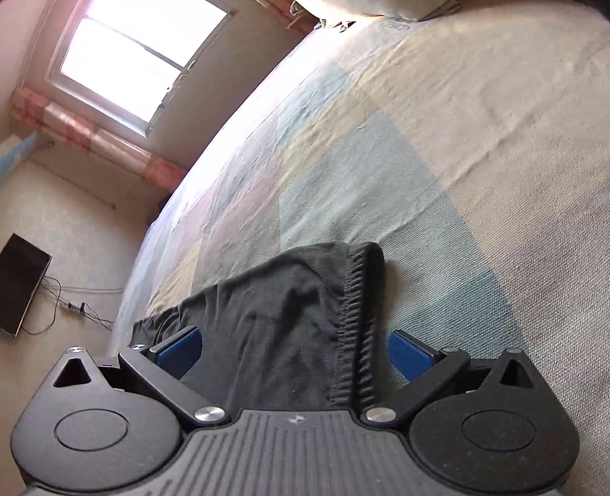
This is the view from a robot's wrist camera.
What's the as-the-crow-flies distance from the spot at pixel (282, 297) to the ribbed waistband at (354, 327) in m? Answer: 0.10
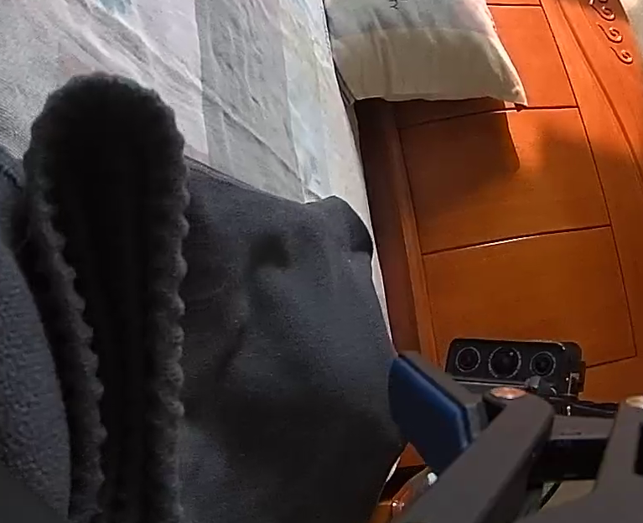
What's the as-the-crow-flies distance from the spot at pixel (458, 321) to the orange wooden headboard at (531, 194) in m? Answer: 0.28
